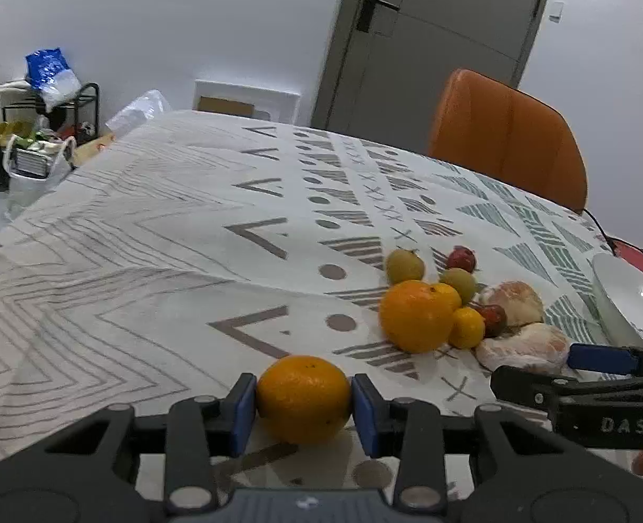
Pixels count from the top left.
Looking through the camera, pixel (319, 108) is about one hundred sixty-four centimetres away.
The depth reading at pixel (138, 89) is one hundred fifty-one centimetres.
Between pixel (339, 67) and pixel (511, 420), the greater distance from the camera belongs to pixel (339, 67).
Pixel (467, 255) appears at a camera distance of twenty-nine centimetres.
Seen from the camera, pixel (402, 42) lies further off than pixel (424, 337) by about one hundred twenty-seven centimetres.
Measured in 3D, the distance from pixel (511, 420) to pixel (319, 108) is one hundred seventy-one centimetres.
